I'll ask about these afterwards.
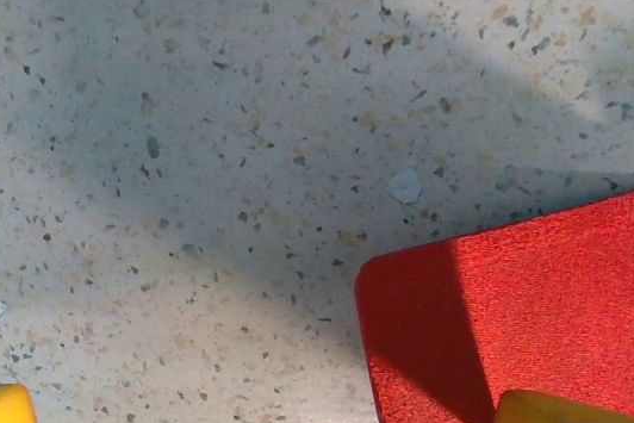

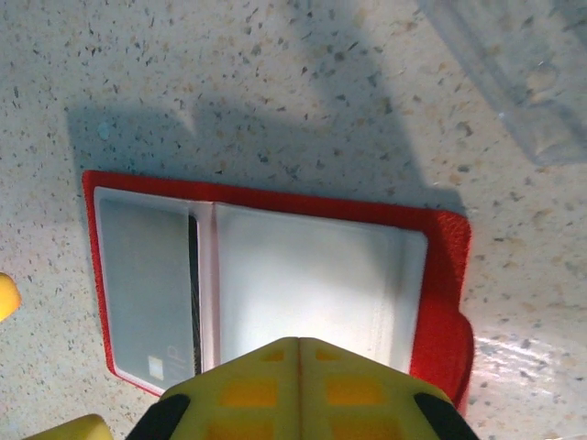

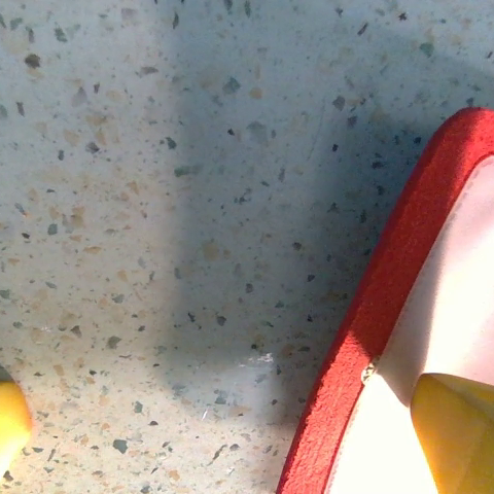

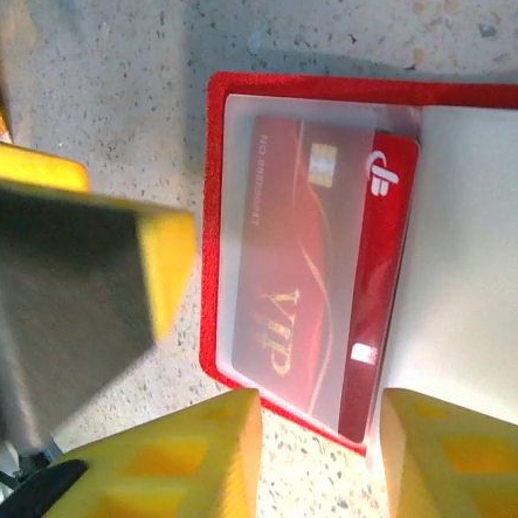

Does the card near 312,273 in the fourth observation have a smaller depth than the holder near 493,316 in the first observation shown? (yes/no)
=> no
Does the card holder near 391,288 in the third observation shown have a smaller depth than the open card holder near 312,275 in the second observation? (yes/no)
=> yes
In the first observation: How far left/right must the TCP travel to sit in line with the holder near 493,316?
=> right 46 mm
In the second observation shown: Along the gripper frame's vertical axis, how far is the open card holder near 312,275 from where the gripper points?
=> up 5 mm
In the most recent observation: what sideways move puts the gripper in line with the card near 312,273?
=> left 2 mm
